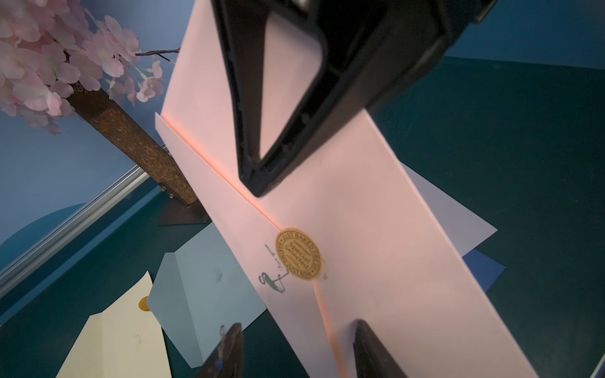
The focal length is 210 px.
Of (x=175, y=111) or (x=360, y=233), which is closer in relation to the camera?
(x=360, y=233)

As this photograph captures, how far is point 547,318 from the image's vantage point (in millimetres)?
209

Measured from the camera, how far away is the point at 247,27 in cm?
7.2

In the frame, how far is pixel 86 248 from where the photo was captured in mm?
497

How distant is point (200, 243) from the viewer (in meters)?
0.41

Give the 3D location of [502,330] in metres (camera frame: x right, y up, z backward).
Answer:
(0.072, -0.041, -0.074)

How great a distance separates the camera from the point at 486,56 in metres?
0.42

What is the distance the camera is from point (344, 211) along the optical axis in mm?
84

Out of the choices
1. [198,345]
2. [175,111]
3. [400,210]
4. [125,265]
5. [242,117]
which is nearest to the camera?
[400,210]

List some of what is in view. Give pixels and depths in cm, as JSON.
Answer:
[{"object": "round gold sticker", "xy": [298, 254], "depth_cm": 10.9}, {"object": "grey-blue envelope", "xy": [202, 287], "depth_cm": 35.5}, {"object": "pink envelope", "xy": [360, 229], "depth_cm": 8.3}, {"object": "cream envelope", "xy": [114, 343], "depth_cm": 35.3}]

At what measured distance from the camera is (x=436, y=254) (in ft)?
0.24

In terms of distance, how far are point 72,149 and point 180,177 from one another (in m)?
0.21

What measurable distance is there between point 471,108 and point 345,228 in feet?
1.42

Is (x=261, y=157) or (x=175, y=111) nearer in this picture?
(x=261, y=157)

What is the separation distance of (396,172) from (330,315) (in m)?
0.08

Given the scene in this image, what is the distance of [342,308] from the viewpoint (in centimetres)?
10.4

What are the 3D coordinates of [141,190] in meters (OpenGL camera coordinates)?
(-0.371, 0.035, -0.501)

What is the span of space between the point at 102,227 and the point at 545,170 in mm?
821
